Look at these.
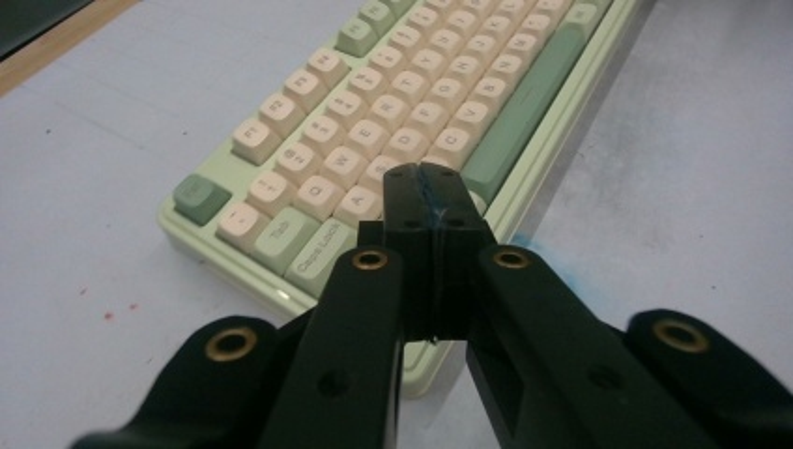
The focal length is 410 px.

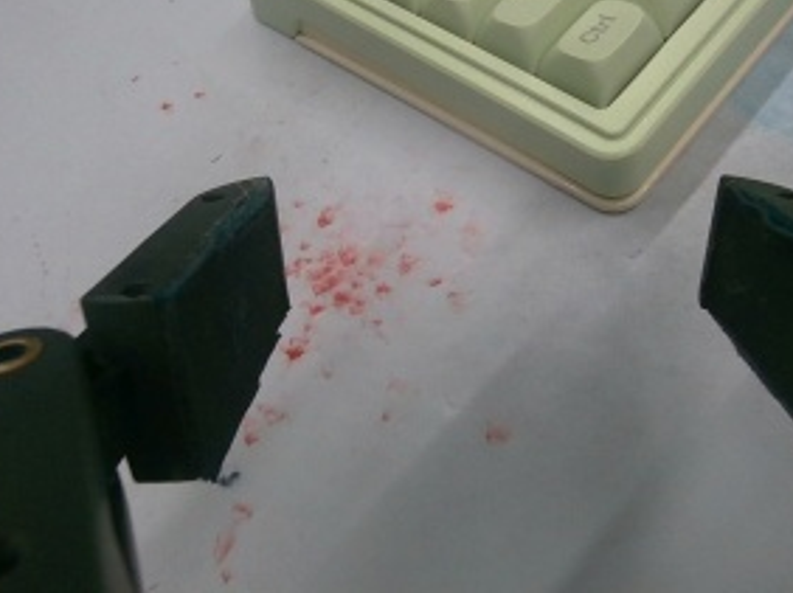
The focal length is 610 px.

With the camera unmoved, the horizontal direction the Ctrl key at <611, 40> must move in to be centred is left.
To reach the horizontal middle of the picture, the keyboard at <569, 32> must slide left.
